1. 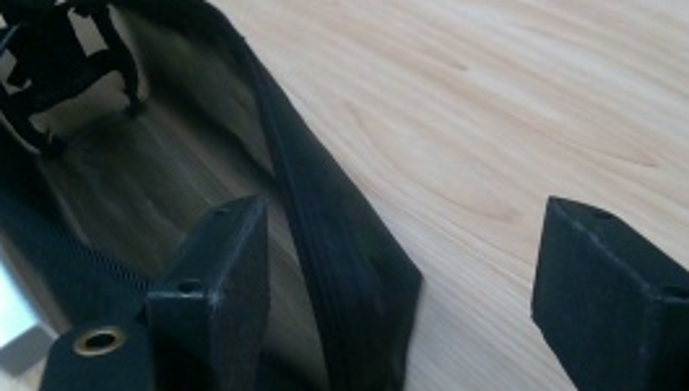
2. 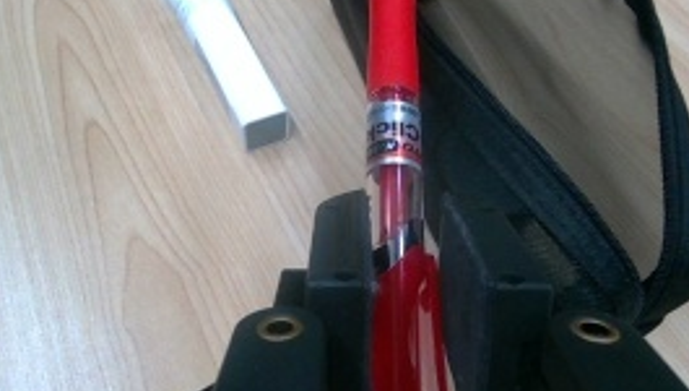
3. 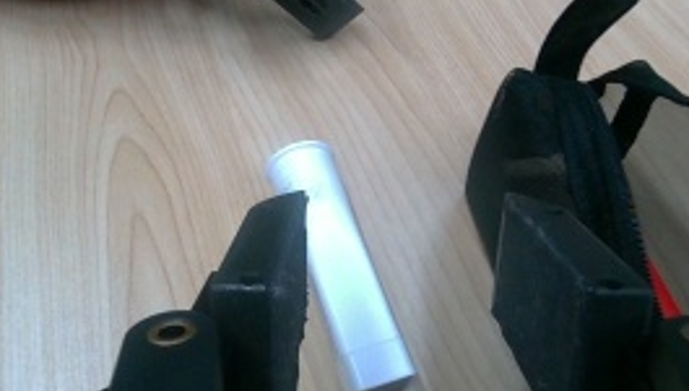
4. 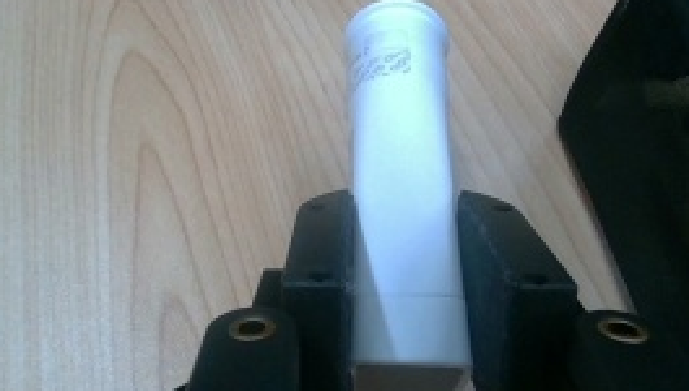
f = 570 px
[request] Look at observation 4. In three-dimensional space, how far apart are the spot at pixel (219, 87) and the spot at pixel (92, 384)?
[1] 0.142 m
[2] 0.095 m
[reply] 2
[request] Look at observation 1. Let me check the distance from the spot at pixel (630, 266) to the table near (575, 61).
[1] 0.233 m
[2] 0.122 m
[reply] 1
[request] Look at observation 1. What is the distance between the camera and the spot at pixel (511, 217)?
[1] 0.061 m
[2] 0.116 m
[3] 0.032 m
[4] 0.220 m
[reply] 4
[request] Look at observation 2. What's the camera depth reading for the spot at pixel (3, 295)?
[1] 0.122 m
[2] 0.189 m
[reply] 2
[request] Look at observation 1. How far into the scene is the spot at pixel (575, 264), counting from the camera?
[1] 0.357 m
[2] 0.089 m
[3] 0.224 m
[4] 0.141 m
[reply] 2
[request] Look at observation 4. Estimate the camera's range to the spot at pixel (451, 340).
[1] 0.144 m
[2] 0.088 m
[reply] 2
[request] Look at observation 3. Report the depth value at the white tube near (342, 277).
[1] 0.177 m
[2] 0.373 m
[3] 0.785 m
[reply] 1
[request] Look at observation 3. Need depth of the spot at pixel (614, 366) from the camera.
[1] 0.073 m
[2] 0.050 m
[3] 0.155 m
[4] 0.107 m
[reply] 1
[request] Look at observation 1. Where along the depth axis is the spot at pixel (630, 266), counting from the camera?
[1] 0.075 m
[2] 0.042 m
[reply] 1
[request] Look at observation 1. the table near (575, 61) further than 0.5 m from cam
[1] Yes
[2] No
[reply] 2
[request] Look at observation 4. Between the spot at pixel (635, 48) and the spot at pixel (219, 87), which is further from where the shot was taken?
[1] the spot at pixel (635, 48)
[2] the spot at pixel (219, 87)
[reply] 2
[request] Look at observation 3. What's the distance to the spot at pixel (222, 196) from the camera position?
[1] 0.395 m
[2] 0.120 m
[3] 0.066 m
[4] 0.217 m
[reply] 4
